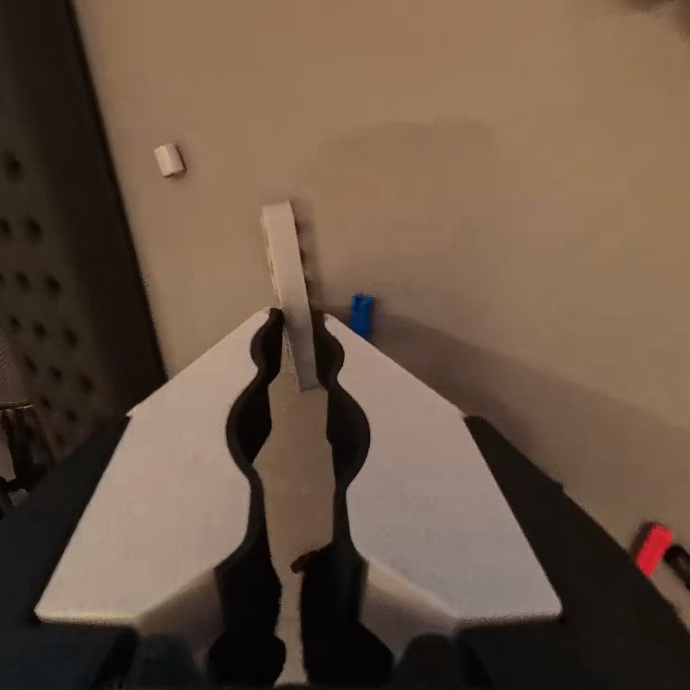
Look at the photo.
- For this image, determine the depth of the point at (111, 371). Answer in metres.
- 0.198 metres
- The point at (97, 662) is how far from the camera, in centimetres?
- 5.5 centimetres
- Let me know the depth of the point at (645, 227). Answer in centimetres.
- 10.4 centimetres
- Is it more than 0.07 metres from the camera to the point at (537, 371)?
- yes
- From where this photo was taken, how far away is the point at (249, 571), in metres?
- 0.069 metres
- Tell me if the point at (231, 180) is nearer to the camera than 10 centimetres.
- no
